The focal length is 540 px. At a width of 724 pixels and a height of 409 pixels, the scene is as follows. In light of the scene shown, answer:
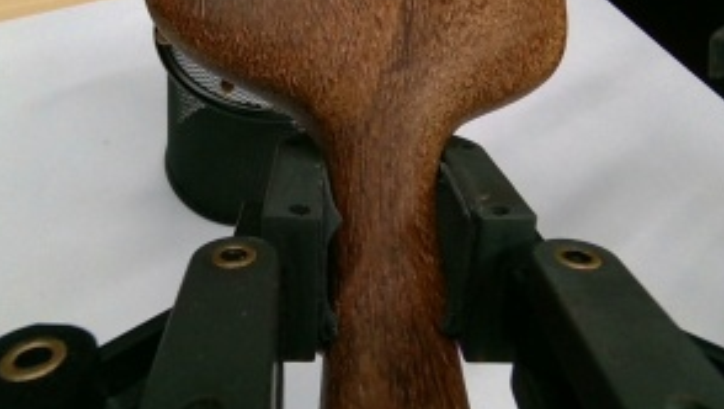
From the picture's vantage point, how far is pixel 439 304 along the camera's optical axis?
0.295 ft

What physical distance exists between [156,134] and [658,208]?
344mm

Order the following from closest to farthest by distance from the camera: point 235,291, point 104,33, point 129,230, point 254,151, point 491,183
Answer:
point 235,291
point 491,183
point 254,151
point 129,230
point 104,33

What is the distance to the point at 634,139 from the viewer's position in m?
0.421

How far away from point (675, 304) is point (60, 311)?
354mm

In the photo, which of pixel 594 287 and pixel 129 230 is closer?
pixel 594 287

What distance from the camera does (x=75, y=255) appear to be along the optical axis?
0.254 m

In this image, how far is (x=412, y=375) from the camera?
0.084 m

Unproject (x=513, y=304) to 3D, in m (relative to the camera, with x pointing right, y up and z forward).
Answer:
(0.022, -0.015, 0.081)

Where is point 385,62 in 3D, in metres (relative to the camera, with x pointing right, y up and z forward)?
(0.004, 0.026, 0.097)

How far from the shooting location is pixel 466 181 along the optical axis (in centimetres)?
9.2

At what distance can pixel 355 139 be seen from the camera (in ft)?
0.315

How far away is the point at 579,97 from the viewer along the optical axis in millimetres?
430

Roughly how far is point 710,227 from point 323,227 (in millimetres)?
403

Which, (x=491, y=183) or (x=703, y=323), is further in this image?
(x=703, y=323)

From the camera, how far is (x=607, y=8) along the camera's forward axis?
1.683 feet

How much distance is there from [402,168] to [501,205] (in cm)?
1.9

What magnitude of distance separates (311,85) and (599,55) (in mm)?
444

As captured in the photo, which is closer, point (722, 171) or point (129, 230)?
point (129, 230)

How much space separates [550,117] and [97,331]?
0.335m

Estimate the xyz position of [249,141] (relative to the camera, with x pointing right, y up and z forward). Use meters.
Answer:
(-0.048, 0.027, 0.226)

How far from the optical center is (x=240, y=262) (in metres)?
0.073

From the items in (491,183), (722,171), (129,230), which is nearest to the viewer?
(491,183)
